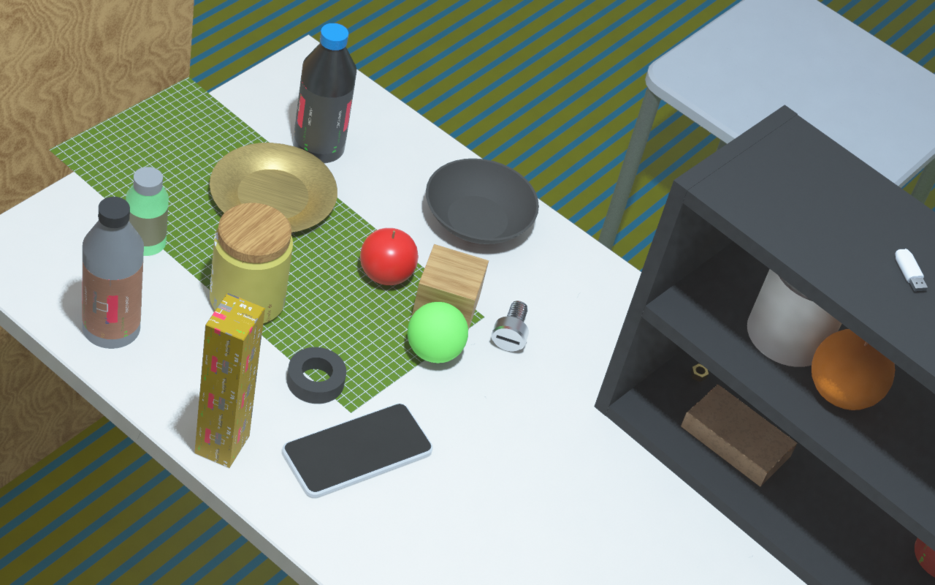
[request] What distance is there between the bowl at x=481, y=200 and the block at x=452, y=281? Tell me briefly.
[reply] I get 20 cm.
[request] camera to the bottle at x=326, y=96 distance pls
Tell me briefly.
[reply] 193 cm.
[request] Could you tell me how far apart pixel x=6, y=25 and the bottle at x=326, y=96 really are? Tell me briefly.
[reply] That's roughly 41 cm.
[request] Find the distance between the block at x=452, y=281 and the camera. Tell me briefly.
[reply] I'd say 184 cm.
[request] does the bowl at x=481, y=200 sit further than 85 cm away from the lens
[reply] yes
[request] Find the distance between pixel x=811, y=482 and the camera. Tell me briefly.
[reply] I'd estimate 179 cm.
